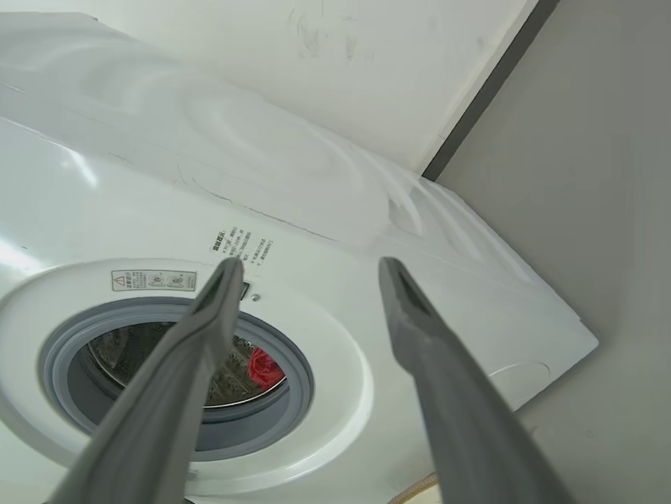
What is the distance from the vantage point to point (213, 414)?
59.0cm

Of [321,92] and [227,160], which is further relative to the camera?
[321,92]

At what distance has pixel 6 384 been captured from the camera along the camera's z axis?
1.267ft

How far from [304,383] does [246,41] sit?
70.5cm

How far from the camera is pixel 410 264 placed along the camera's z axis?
361mm

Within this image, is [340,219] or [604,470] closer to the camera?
[340,219]

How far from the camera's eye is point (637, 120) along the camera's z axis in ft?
1.77

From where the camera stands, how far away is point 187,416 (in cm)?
6.7

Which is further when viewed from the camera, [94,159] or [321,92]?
[321,92]

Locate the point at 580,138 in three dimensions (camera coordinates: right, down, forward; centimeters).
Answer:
(42.5, -19.8, 62.2)

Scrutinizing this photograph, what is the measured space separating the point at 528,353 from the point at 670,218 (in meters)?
0.26

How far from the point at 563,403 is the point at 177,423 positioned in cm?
59.2

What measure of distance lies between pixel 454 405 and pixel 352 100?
2.813ft

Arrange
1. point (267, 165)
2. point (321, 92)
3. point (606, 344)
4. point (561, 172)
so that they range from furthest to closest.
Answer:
1. point (321, 92)
2. point (561, 172)
3. point (606, 344)
4. point (267, 165)

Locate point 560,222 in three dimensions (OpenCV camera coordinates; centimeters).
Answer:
(37.9, -5.0, 60.9)

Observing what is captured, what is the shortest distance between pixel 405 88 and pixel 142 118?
0.67 m

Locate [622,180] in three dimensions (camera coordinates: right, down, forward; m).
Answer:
(0.428, -0.107, 0.537)

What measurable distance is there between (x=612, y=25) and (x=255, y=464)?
98.8 cm

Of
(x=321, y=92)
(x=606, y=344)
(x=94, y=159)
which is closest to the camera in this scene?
(x=94, y=159)

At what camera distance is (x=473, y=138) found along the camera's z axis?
2.924 ft

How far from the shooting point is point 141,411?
0.06m

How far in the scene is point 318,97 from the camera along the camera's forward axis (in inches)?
32.16

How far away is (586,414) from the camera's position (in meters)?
0.48
